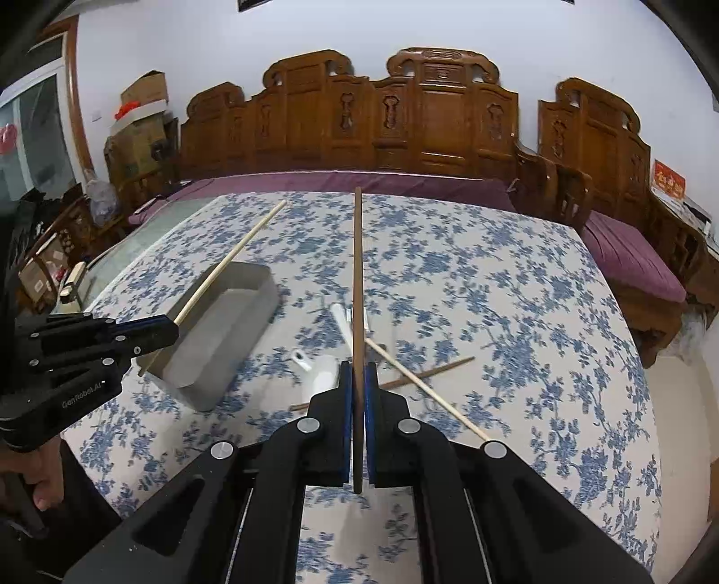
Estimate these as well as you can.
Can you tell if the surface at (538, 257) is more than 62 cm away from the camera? No.
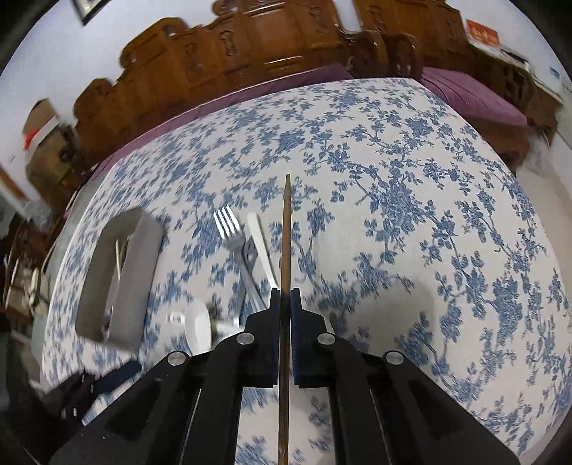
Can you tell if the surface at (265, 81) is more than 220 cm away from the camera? No.
